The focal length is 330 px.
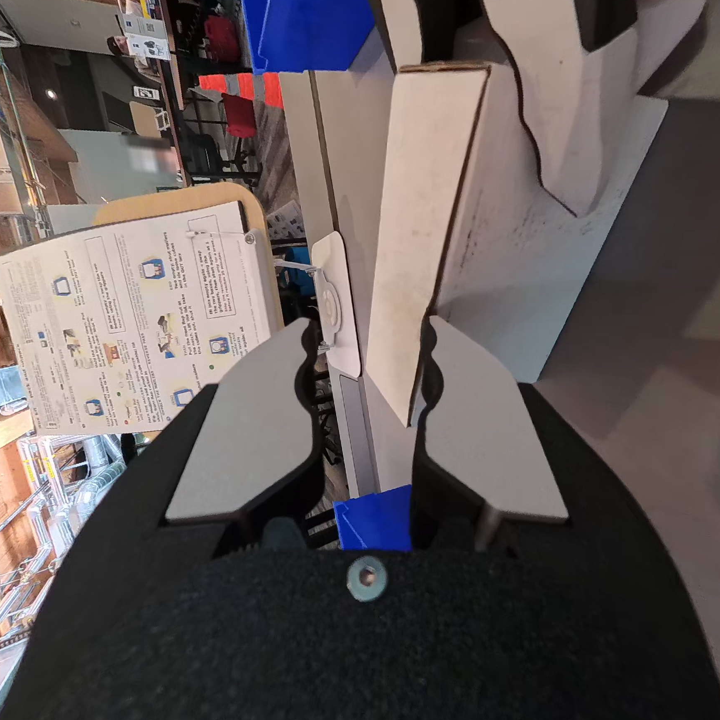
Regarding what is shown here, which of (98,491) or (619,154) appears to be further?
(98,491)

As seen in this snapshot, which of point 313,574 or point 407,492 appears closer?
point 313,574

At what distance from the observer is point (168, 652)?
0.045 m

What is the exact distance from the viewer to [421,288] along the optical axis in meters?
0.137

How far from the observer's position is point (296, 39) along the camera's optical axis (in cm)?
29.9

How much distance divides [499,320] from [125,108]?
15.796ft

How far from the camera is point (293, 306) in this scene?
6.414 feet

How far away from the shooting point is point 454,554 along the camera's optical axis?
2.06 inches

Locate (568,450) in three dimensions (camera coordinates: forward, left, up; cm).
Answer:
(7.2, -4.6, -1.9)

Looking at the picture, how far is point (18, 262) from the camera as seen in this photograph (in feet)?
1.634

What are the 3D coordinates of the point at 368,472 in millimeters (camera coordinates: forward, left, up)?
(592, -15, -194)

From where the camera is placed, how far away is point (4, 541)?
148.36 inches

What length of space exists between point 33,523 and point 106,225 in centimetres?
525.7

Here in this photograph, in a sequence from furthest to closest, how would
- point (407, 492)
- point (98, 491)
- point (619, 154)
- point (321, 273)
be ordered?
point (98, 491) → point (321, 273) → point (407, 492) → point (619, 154)

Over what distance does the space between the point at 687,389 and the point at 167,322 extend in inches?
20.23

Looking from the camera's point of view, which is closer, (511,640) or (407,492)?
(511,640)

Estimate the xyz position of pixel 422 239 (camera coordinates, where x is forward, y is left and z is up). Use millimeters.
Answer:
(130, -25, 48)

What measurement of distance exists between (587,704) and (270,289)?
435mm

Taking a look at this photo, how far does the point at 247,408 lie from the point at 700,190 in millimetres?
192

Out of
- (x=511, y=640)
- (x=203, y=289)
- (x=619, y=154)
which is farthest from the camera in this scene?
(x=203, y=289)

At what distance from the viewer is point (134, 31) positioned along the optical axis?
206.1 centimetres

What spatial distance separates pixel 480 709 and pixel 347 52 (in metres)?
0.463

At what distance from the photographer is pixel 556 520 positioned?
0.198ft
